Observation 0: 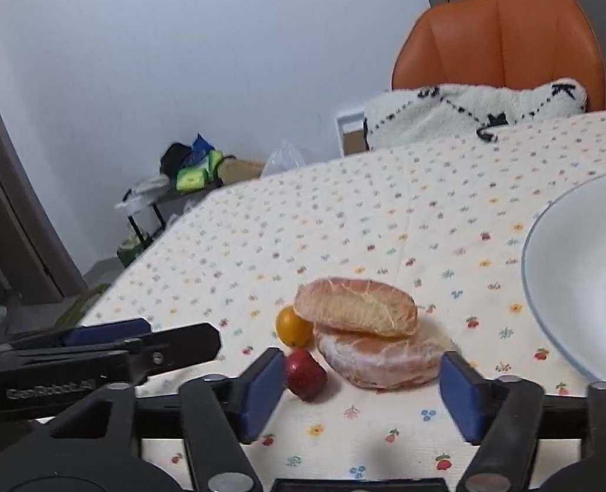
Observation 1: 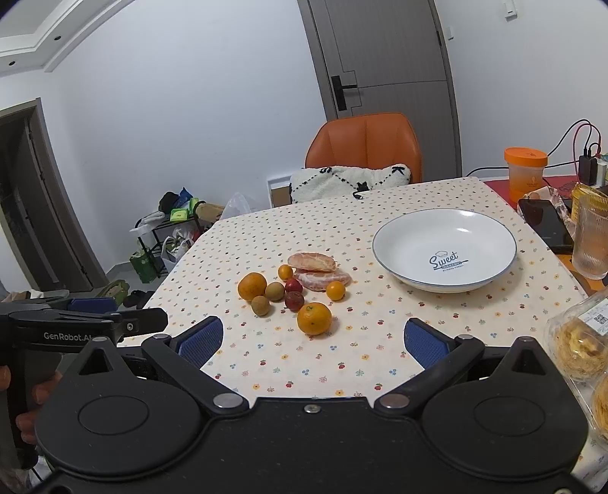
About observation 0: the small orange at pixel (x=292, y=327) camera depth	256 millimeters.
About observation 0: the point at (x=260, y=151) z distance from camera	1980 millimeters.
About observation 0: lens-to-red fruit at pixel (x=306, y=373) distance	216 millimeters.
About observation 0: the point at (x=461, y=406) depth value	100 millimeters.
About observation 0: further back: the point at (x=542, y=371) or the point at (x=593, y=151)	The point at (x=593, y=151).
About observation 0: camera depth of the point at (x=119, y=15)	1797 millimeters.
